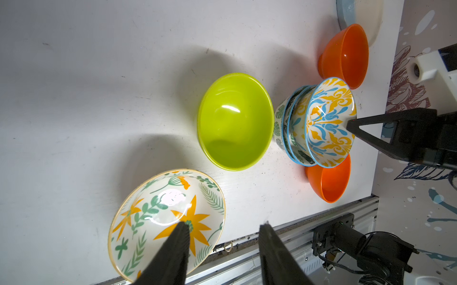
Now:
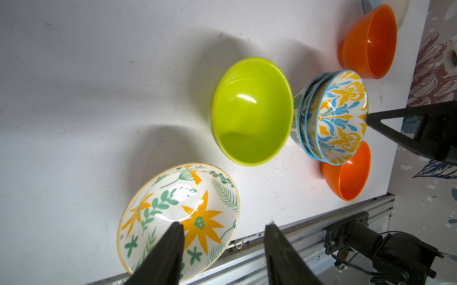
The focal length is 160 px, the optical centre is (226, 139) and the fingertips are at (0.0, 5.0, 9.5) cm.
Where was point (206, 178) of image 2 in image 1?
[194, 182]
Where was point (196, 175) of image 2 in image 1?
[184, 180]
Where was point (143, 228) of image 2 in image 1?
[133, 232]
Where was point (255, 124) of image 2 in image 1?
[240, 132]
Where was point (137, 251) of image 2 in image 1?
[127, 253]
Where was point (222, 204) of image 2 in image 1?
[209, 207]
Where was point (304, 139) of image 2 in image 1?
[287, 145]
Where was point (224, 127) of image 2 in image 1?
[210, 135]
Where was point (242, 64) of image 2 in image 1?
[225, 79]
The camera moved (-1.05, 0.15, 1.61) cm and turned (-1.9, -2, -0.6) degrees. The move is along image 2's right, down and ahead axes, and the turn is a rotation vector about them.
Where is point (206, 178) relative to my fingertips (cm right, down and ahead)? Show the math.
Same point in image 1: (194, 182)
Lens distortion: small
Corrected for the turn = (194, 182) rotated by (1.9, 2, 0.6) degrees = (200, 176)
Disparity in x = 200 - 206 = -6 px, too small to triangulate
Depth ≈ 19.7 cm
Right of the camera ≈ -2.4 cm
Down from the camera ≈ 4.4 cm
Offset = (right, down, depth) - fingertips = (-2.4, 4.4, 19.7) - (0.0, 5.0, 9.5) = (-2.4, -0.6, 10.2) cm
Between the fingers? no
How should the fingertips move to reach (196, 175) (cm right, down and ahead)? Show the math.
Same point in image 1: (184, 180)
Lens distortion: small
Corrected for the turn = (184, 180) rotated by (1.9, 2, 0.6) degrees = (190, 174)
Disparity in x = 190 - 196 = -6 px, too small to triangulate
Depth ≈ 19.9 cm
Right of the camera ≈ -3.8 cm
Down from the camera ≈ 4.2 cm
Offset = (right, down, depth) - fingertips = (-3.8, 4.2, 19.9) - (0.0, 5.0, 9.5) = (-3.8, -0.8, 10.4) cm
Between the fingers? no
